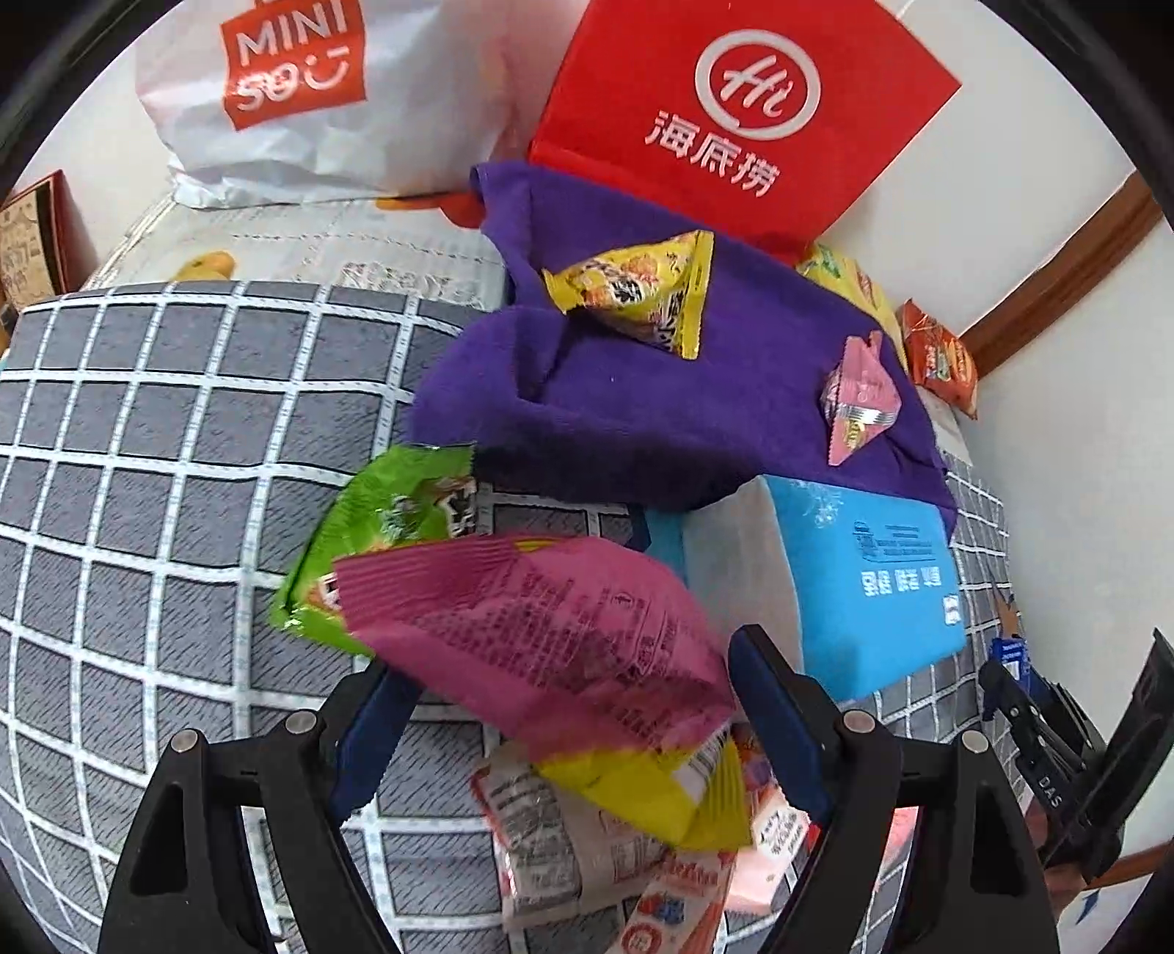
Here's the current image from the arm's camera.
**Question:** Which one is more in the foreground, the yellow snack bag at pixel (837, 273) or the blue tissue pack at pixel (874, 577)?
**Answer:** The blue tissue pack.

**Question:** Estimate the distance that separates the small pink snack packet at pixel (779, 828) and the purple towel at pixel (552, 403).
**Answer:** 8.0in.

